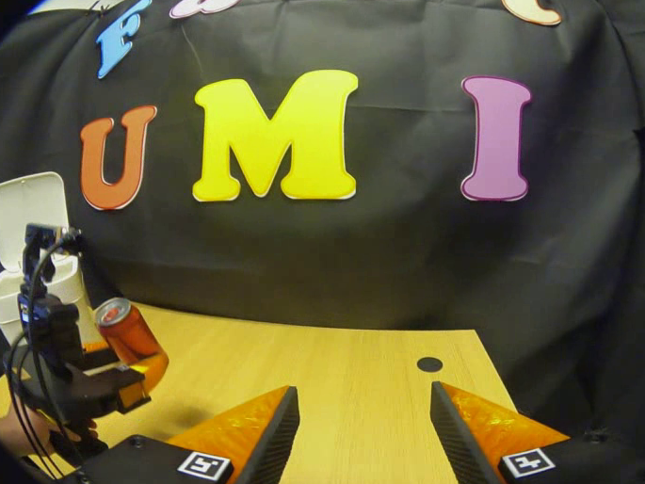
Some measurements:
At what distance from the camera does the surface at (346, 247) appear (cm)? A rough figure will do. Around 61 centimeters
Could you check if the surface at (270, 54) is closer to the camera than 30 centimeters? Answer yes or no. No
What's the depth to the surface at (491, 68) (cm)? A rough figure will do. Around 45 centimeters
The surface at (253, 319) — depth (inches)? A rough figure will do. Around 29 inches
